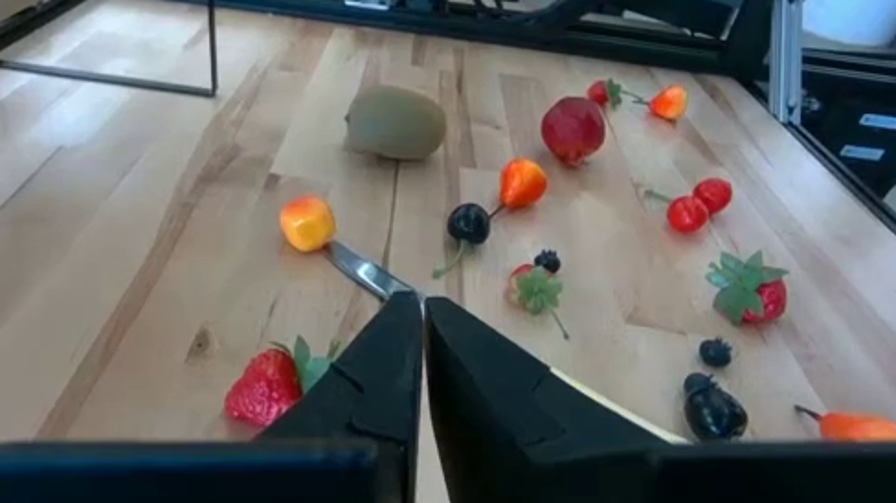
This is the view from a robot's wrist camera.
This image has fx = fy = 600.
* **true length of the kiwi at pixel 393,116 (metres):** 0.071
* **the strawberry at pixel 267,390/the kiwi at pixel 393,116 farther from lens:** kiwi
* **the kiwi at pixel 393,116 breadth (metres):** 0.050
